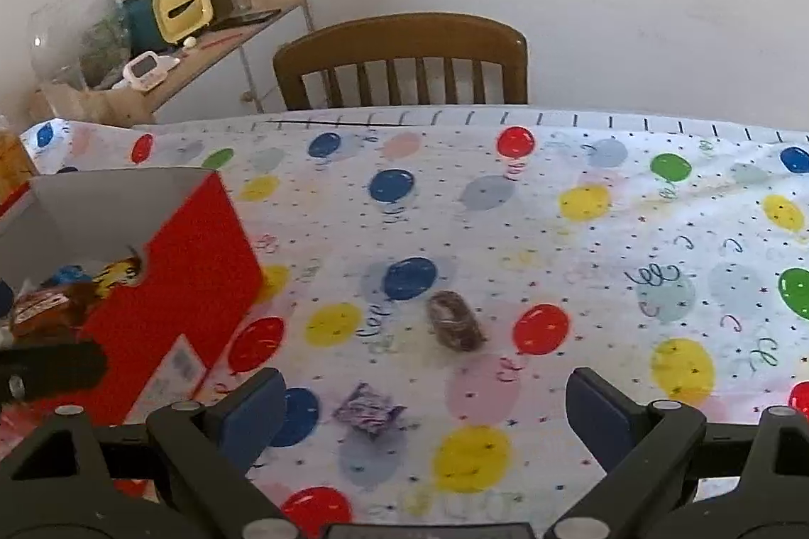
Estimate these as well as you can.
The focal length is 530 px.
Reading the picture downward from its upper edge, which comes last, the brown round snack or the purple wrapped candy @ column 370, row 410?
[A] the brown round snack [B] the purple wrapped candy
[B] the purple wrapped candy
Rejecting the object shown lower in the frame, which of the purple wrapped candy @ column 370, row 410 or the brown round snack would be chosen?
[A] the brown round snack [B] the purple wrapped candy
[A] the brown round snack
